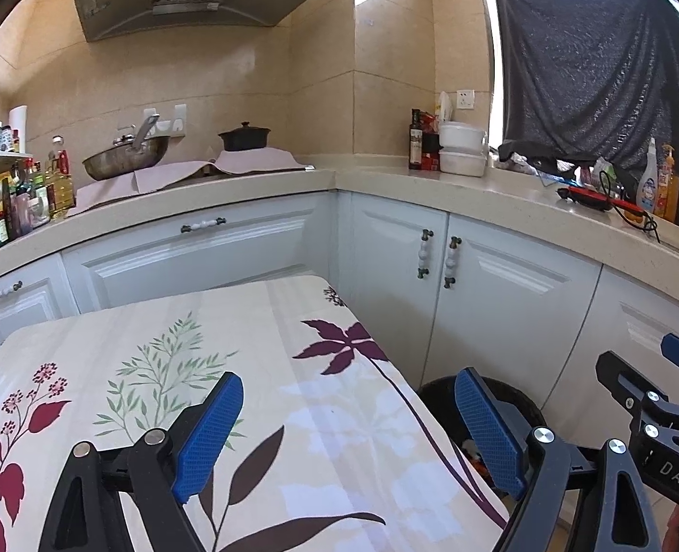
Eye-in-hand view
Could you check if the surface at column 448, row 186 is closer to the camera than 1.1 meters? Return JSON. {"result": true}
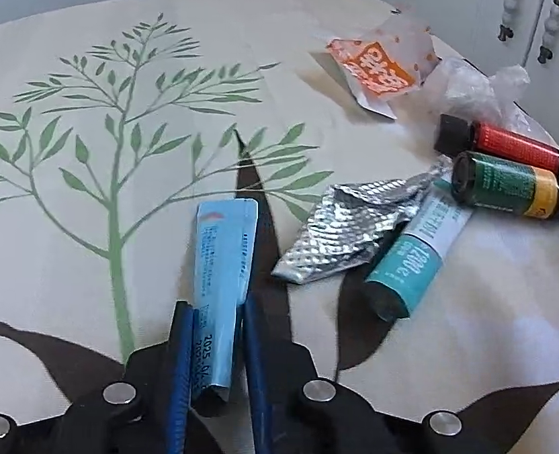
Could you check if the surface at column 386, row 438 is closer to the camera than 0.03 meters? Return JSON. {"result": false}
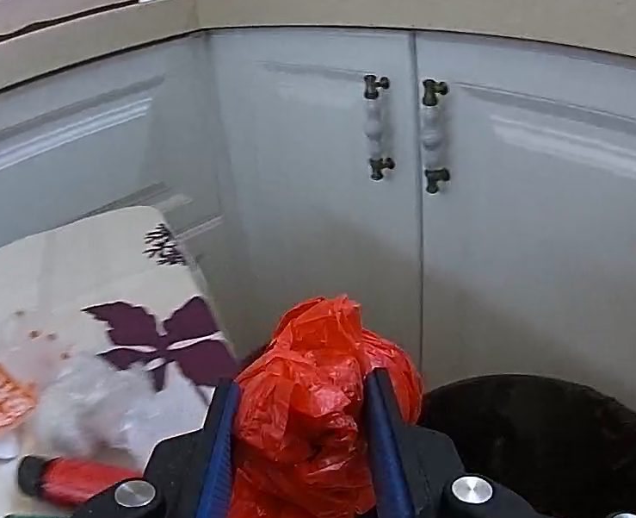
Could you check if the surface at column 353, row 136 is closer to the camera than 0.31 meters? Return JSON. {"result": false}
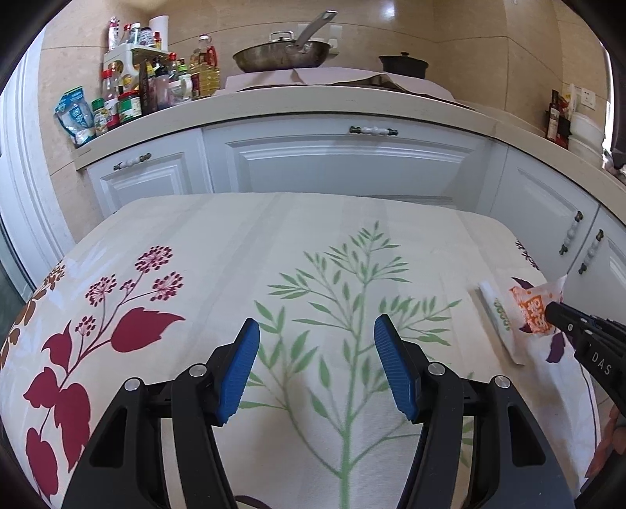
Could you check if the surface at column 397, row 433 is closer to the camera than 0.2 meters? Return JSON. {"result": true}
